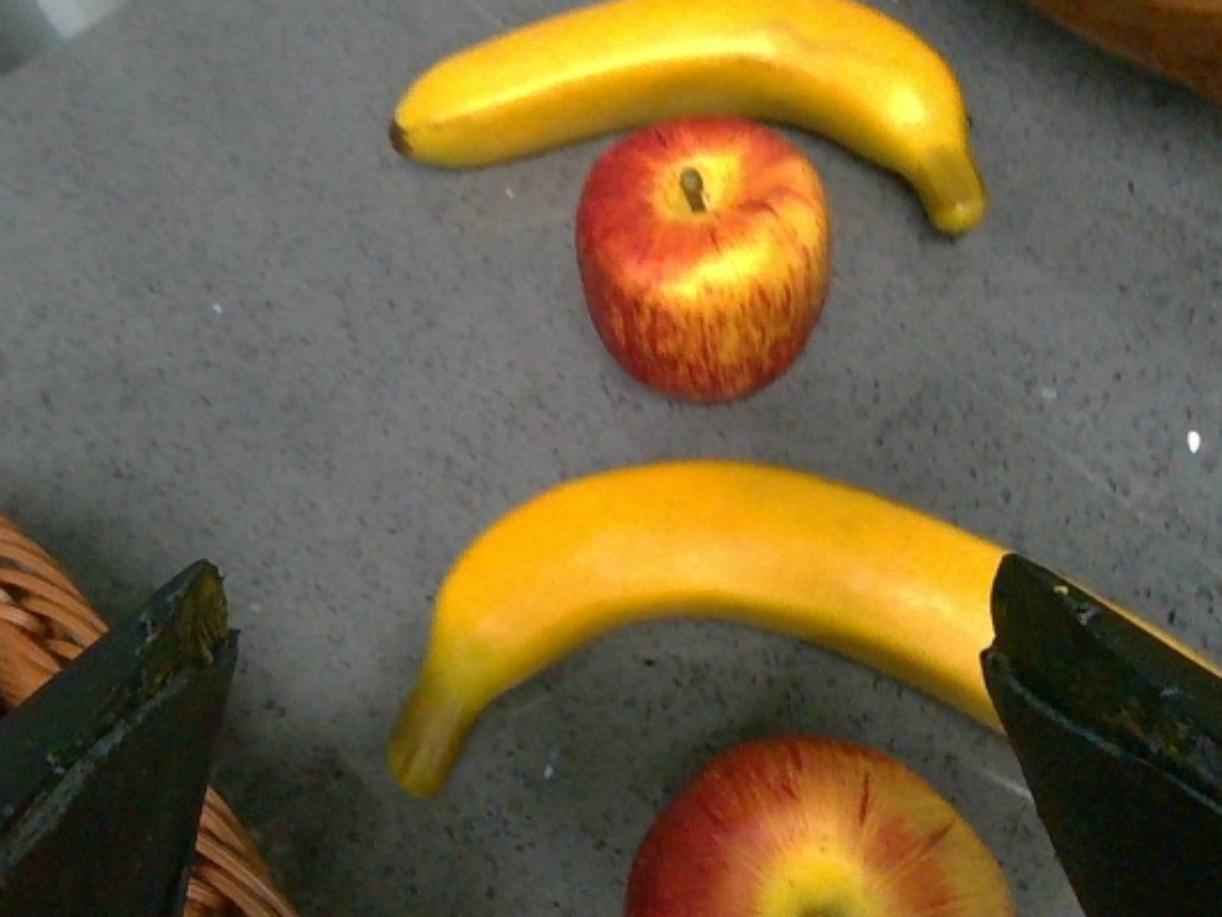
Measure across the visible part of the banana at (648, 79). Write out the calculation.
Real span ≈ 16.2 cm
Edge pixels: (459, 54), (966, 121)
Span in pixels = sqrt((966 - 459)^2 + (121 - 54)^2) = 511 px
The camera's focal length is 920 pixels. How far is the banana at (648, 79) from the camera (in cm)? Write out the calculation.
Depth = focal length * real span / span in pixels = 920 * 16.2 / 511 = 29.2 cm
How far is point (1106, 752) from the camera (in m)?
0.083
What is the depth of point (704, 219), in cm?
22.6
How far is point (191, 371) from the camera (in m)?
0.308
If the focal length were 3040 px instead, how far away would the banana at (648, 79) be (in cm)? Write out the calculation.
Depth = focal length * real span / span in pixels = 3040 * 16.2 / 511 = 96.4 cm
